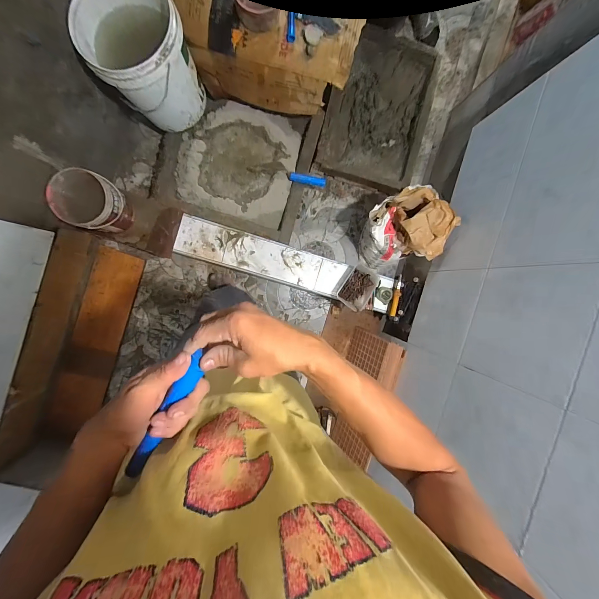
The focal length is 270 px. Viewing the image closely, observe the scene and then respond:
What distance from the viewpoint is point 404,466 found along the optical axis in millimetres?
319

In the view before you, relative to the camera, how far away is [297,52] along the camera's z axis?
0.914 meters

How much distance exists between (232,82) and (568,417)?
1366mm

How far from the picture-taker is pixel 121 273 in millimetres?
1214

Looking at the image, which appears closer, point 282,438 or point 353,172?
point 282,438

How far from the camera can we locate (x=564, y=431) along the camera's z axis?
1.666ft

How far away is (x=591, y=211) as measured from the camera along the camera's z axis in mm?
575

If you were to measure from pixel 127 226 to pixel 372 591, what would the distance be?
1170 millimetres

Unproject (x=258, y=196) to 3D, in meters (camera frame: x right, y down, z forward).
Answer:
(-0.175, -0.439, 1.166)

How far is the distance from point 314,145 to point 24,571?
1.315m

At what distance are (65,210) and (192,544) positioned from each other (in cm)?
109.0

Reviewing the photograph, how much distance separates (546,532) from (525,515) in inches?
1.61

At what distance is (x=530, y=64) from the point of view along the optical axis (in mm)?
880

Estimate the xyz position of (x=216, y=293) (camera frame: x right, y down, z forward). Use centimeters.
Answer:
(-32.8, -2.5, 108.2)

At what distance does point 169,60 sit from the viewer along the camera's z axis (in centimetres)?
80.2

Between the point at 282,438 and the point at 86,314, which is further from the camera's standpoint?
the point at 86,314

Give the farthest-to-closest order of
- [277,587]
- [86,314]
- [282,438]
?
[86,314]
[282,438]
[277,587]

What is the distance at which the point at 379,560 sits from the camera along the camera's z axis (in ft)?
0.615

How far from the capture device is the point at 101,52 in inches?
33.72

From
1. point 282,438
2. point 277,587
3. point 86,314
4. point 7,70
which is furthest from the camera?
point 86,314

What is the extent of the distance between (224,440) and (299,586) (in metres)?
0.168

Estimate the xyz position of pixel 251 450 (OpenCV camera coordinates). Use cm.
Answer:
(-5.2, 16.6, 30.0)

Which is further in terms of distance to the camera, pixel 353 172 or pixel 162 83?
pixel 353 172
